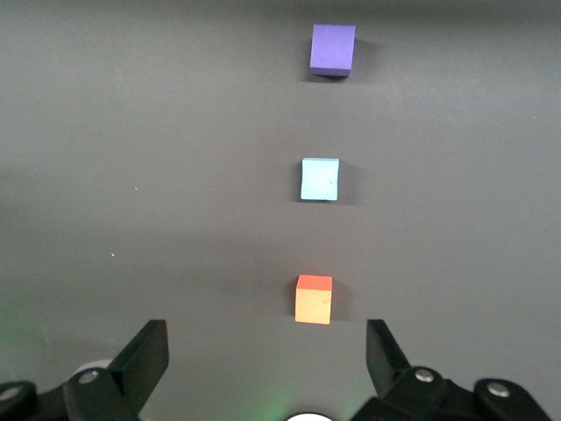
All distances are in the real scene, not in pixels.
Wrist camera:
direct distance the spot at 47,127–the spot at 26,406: 28 inches
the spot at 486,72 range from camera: 21 inches
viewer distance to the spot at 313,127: 23 inches
